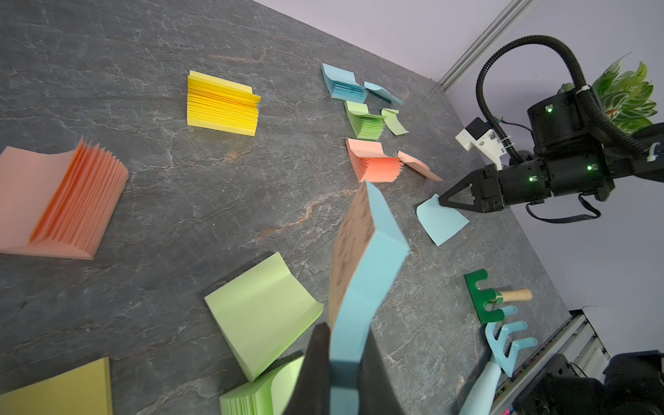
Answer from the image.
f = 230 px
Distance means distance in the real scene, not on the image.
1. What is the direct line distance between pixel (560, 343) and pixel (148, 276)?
678 mm.
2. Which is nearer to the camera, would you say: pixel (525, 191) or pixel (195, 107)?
Pixel (195, 107).
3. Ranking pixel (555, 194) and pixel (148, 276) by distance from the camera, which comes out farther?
Pixel (555, 194).
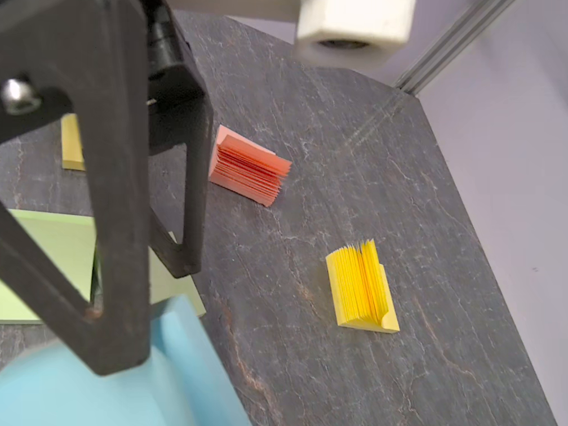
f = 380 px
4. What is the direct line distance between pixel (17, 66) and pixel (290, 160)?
447 mm.
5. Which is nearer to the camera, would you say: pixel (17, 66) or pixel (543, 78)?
Pixel (17, 66).
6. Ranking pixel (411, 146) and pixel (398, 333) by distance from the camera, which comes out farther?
Pixel (411, 146).
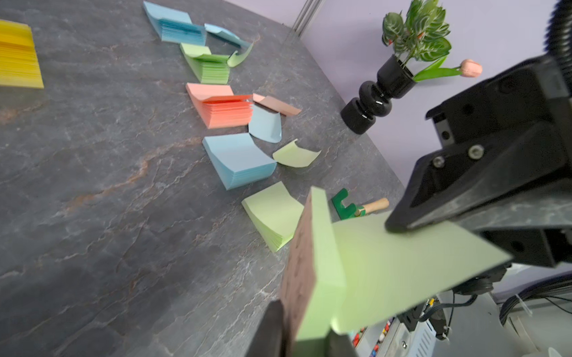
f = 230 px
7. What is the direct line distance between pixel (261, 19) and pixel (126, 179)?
618 mm.
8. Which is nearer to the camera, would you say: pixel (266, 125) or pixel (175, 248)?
Pixel (175, 248).
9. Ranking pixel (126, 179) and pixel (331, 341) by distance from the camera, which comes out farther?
Pixel (126, 179).
